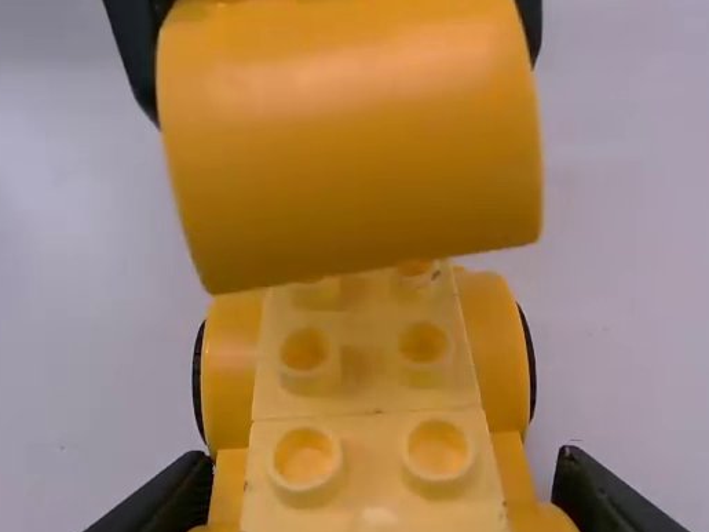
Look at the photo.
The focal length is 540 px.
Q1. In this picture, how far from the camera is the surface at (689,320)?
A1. 12.9 cm

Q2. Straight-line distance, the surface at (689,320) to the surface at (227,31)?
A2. 12.7 cm

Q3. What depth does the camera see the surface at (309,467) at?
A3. 6.8 cm

